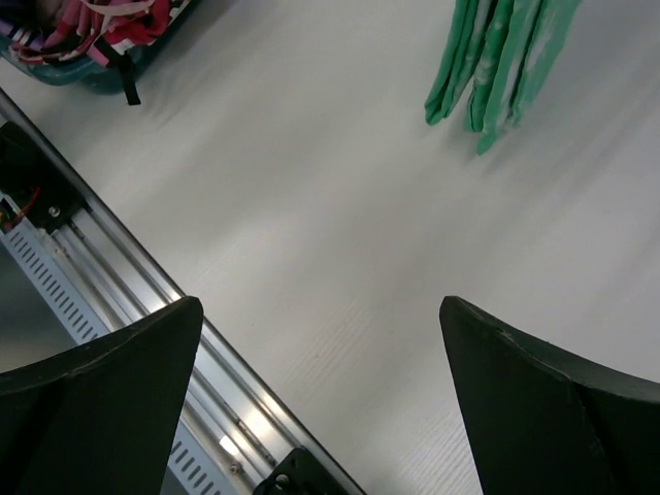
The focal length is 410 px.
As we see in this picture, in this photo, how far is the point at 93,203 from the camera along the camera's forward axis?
52.7 centimetres

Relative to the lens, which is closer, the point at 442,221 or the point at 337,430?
the point at 337,430

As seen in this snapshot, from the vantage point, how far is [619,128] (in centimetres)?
42.2

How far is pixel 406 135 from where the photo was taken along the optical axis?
0.465m

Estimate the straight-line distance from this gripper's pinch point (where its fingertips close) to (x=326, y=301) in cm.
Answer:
28.8

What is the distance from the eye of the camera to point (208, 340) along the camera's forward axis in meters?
0.448

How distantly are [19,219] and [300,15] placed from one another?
1.529 feet

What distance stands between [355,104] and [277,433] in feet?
1.250

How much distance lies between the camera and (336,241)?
0.450 meters

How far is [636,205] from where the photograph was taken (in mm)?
399

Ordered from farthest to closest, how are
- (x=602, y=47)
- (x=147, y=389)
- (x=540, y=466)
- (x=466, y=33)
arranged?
(x=602, y=47) → (x=466, y=33) → (x=147, y=389) → (x=540, y=466)

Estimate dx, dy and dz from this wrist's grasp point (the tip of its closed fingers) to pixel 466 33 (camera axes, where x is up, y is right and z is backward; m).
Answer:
(0.169, 0.098, -0.126)

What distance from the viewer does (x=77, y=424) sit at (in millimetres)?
76

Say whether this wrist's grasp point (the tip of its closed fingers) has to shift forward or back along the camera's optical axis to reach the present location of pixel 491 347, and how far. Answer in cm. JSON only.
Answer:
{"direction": "back", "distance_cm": 4.3}

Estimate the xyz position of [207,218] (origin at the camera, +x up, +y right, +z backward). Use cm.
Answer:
(4.0, -14.8, -48.8)

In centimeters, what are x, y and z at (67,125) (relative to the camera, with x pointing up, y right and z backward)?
(17.9, -37.5, -57.0)

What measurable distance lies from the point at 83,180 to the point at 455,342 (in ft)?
1.857

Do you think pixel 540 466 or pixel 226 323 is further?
pixel 226 323

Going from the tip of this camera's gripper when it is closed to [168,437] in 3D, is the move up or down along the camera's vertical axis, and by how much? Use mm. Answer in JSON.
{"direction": "down", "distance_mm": 36}

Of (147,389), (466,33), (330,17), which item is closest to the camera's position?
(147,389)

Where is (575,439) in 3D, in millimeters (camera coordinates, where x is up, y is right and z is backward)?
(-33, 43, -70)

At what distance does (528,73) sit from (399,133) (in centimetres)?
16.7

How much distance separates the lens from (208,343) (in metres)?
0.447

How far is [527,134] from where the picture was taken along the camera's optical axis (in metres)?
0.438

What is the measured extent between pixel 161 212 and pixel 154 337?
1.420 feet

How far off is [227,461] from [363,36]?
0.521 m

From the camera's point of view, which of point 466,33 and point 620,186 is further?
point 620,186
